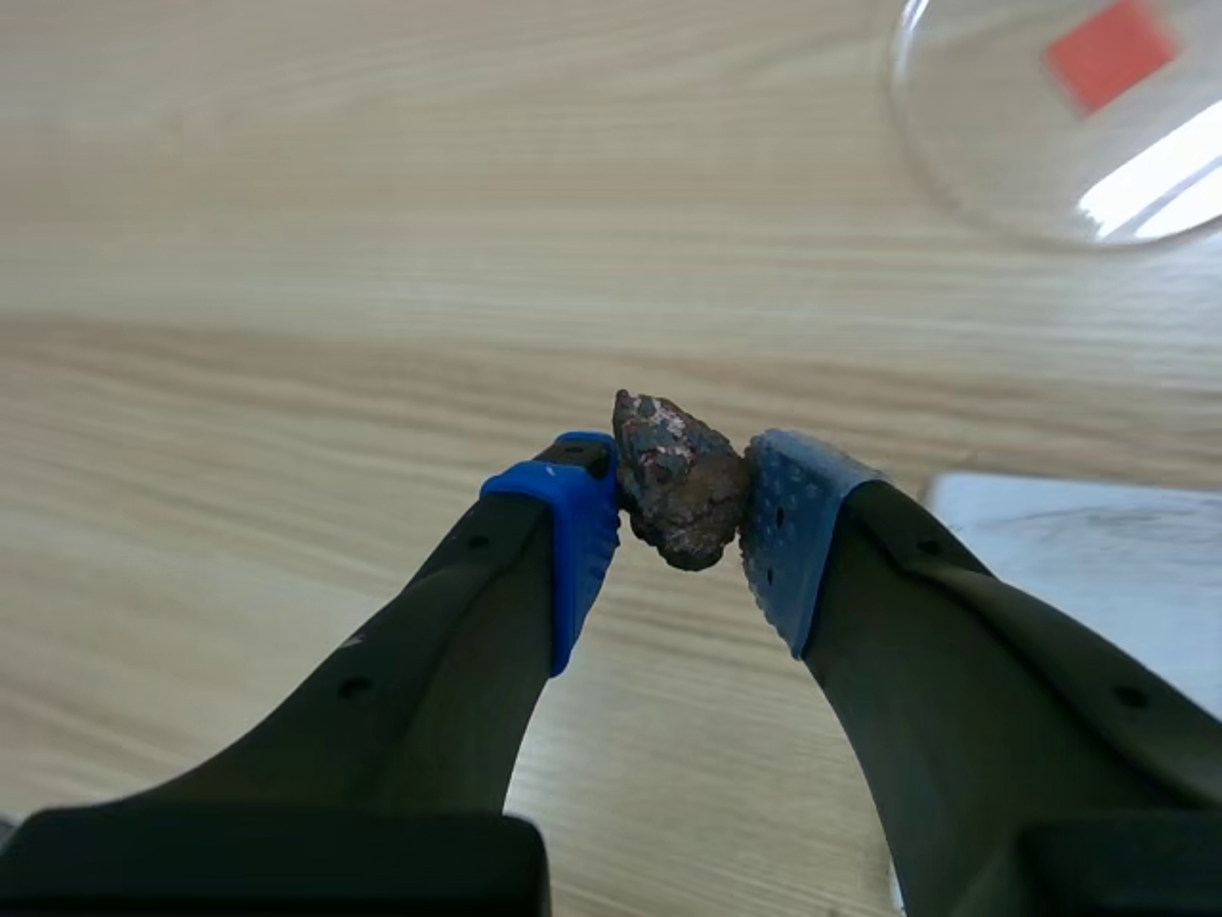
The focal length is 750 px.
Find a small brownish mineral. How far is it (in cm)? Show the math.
Position in the image: (684, 482)
Edges: (634, 531), (702, 422)
Size in pixels = √((702 - 634)² + (531 - 422)²) = 128 px
Real size ≈ 2.3 cm
Distance from the camera = focal length × real size / size in pixels = 750 × 2.3 / 128 = 13.5 cm
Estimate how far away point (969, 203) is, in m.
0.176
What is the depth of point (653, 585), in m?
0.200
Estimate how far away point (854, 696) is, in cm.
10.9
